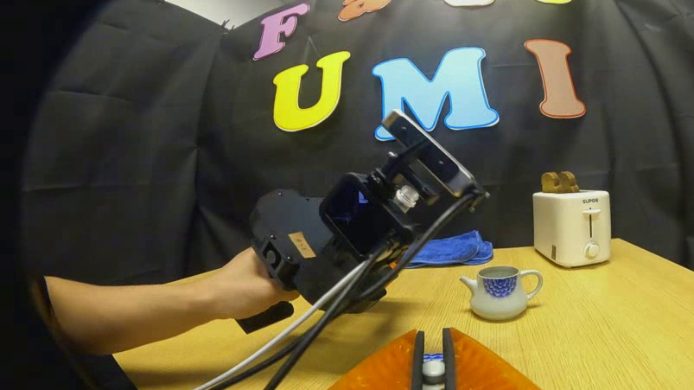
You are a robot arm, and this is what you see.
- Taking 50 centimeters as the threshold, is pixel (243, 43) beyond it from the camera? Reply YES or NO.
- YES.
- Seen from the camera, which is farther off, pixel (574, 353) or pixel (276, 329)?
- Pixel (276, 329).
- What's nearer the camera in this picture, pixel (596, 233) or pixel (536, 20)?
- Pixel (596, 233).
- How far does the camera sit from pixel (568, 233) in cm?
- 38.0 centimeters.
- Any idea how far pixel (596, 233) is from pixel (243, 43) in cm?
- 150.9 centimeters.
